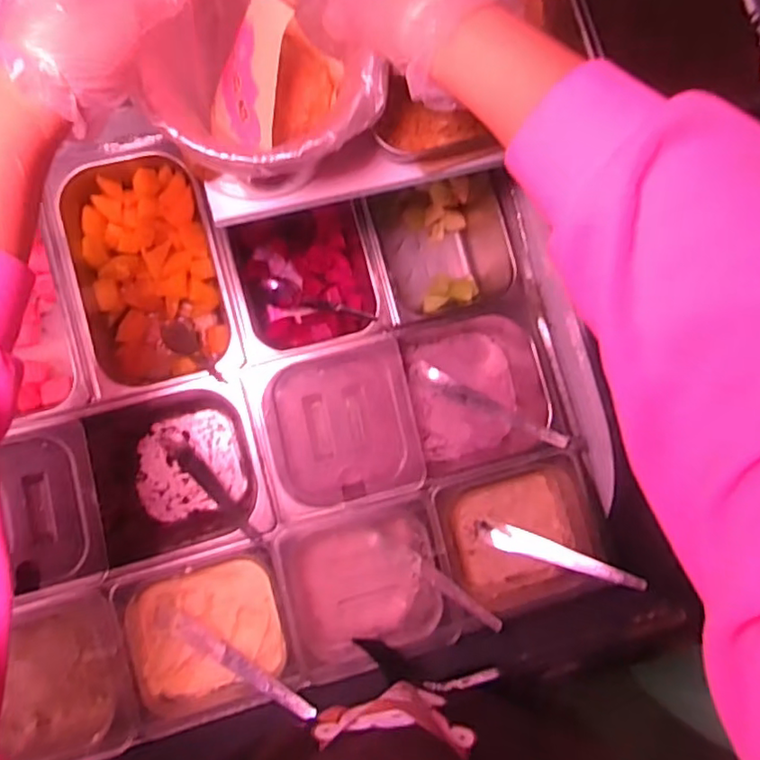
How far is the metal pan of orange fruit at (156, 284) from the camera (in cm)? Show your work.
Endpoints: (118, 159), (173, 379)
Real span ≈ 25.9 cm
Span in pixels = √((173 - 118)² + (379 - 159)²) = 227 px
Focal length ≈ 600 px
Depth = focal length × real span / span in pixels = 600 × 25.9 / 227 = 68.5 cm
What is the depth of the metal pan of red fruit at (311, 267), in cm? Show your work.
Endpoints: (239, 295), (371, 263)
Real span ≈ 15.9 cm
Span in pixels = √((371 - 239)² + (295 - 263)²) = 136 px
Depth = focal length × real span / span in pixels = 600 × 15.9 / 136 = 70.1 cm
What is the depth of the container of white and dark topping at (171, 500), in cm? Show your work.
Endpoints: (95, 492), (250, 456)
Real span ≈ 17.8 cm
Span in pixels = √((250 - 95)² + (492 - 456)²) = 159 px
Depth = focal length × real span / span in pixels = 600 × 17.8 / 159 = 67.2 cm
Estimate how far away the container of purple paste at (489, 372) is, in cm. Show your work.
Endpoints: (461, 320), (497, 461)
Real span ≈ 17.3 cm
Span in pixels = √((497 - 461)² + (461 - 320)²) = 146 px
Depth = focal length × real span / span in pixels = 600 × 17.3 / 146 = 71.1 cm
